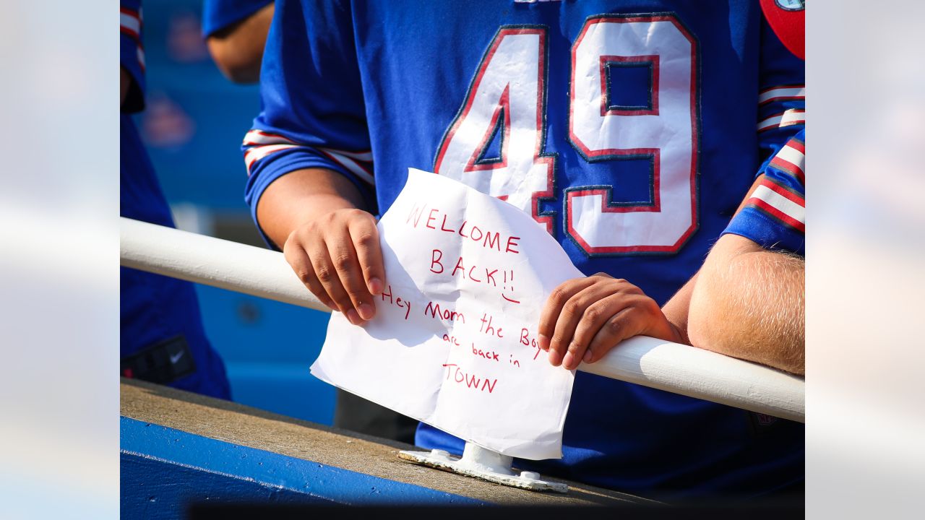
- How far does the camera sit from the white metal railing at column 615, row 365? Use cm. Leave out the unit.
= 133.2
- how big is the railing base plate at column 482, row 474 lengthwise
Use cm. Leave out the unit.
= 17.2
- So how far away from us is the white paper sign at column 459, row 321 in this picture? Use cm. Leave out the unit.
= 141.9
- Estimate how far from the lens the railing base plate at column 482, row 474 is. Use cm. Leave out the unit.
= 140.1
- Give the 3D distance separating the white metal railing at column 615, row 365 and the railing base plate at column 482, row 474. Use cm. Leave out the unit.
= 18.0
